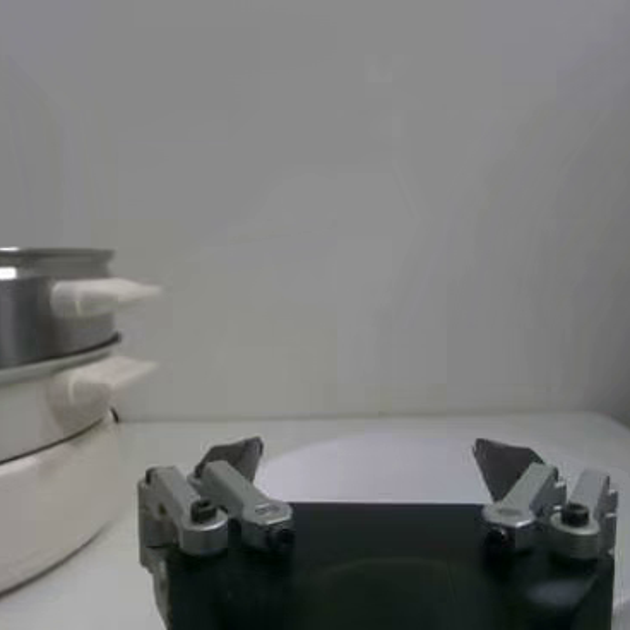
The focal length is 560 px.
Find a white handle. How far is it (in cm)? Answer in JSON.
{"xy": [84, 298], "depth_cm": 36.5}
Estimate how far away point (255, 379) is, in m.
0.743
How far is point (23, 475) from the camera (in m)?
0.354
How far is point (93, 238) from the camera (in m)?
0.722
